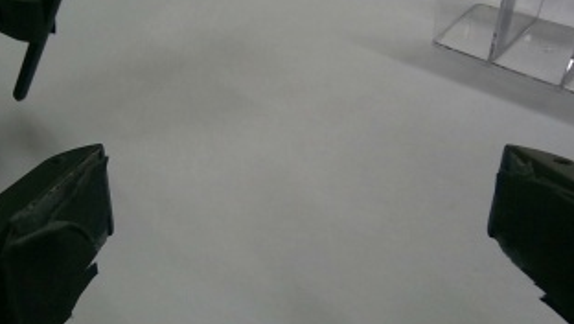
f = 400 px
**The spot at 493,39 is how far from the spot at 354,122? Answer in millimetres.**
Around 96 millimetres.

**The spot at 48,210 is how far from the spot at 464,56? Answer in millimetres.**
Around 270 millimetres.

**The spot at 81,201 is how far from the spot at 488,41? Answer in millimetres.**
Around 252 millimetres.

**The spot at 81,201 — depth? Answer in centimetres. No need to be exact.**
Around 8 centimetres.

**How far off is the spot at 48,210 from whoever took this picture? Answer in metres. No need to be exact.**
Around 0.07 metres.

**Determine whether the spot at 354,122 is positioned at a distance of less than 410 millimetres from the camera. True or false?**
True.

